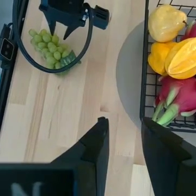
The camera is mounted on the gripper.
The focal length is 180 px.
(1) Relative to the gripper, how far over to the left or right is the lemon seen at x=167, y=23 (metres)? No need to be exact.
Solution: Measured sideways from the fingers, the position of the lemon seen at x=167, y=23 is 0.13 m to the right.
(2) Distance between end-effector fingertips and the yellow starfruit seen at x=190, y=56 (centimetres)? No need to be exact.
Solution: Measured at the fingertips, my distance to the yellow starfruit seen at x=190, y=56 is 30 cm.
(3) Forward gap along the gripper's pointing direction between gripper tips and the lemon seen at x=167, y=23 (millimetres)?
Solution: The axial distance from the jaws to the lemon seen at x=167, y=23 is 307 mm.
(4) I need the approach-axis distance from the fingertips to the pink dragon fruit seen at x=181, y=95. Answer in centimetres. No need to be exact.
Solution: For the fingertips to be even with the pink dragon fruit seen at x=181, y=95, the arm must advance 23 cm.
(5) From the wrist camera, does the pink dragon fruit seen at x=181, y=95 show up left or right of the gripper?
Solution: In the photo, the pink dragon fruit seen at x=181, y=95 is found to the right of the gripper.
